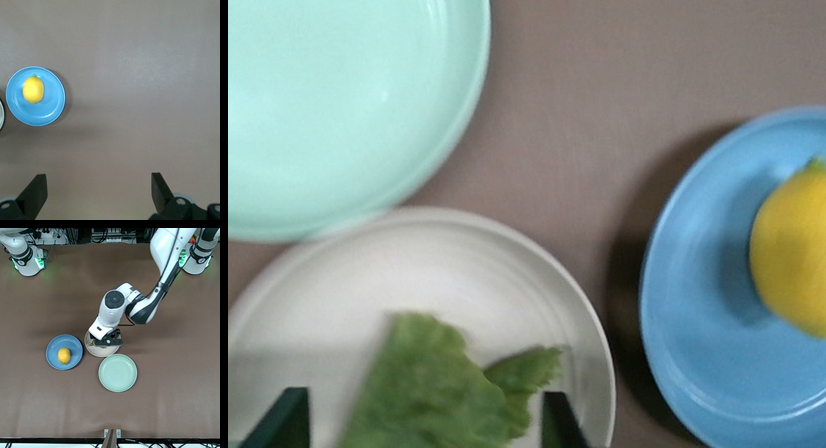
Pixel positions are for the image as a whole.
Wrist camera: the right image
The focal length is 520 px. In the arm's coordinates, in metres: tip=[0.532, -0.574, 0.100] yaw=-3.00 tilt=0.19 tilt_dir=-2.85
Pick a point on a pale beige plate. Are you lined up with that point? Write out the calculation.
Pale beige plate: pixel (336, 306)
Where the gripper would land: (403, 347)
Offset right in the image ~ -0.032 m
Offset up in the image ~ 0.022 m
Image right, in the arm's axes = (cos(yaw), sin(yaw)) = (cos(-3.00), sin(-3.00)) = (-0.990, -0.141)
Image up, in the arm's axes = (-sin(yaw), cos(yaw)) = (0.141, -0.990)
Move = offset right * image right + offset up * image up = -0.032 * (-0.990, -0.141) + 0.022 * (0.141, -0.990) = (0.035, -0.017) m
Target = tip + move = (0.532, -0.574) + (0.035, -0.017) = (0.567, -0.591) m
Distance to move = sqrt(0.035**2 + (-0.017)**2) = 0.039 m
Lined up (within 0.02 m)? 0.039 >= 0.02, so no
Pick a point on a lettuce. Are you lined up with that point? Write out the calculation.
Lettuce: pixel (407, 439)
Where the gripper would land: (403, 347)
Offset right in the image ~ 0.000 m
Offset up in the image ~ -0.044 m
Image right, in the arm's axes = (cos(yaw), sin(yaw)) = (cos(-3.00), sin(-3.00)) = (-0.990, -0.141)
Image up, in the arm's axes = (-sin(yaw), cos(yaw)) = (0.141, -0.990)
Move = offset right * image right + offset up * image up = 0.000 * (-0.990, -0.141) + (-0.044) * (0.141, -0.990) = (-0.006, 0.044) m
Target = tip + move = (0.532, -0.574) + (-0.006, 0.044) = (0.526, -0.530) m
Distance to move = sqrt((-0.006)**2 + 0.044**2) = 0.044 m
Lined up (within 0.02 m)? 0.044 >= 0.02, so no
